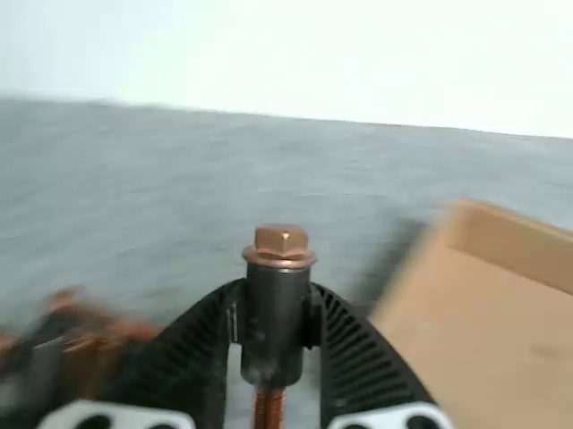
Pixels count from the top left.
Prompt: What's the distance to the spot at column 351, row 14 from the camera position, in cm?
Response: It's 39.4 centimetres away.

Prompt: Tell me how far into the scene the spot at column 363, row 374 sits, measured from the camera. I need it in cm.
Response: Its depth is about 8.8 centimetres.

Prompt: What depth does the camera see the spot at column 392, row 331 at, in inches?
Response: Close to 9.3 inches.

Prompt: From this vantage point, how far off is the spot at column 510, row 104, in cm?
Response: 43.9 centimetres or so.

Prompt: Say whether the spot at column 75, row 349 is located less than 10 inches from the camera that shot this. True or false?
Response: True.

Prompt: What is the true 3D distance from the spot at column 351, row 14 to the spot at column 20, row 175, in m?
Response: Best guess: 0.335 metres.

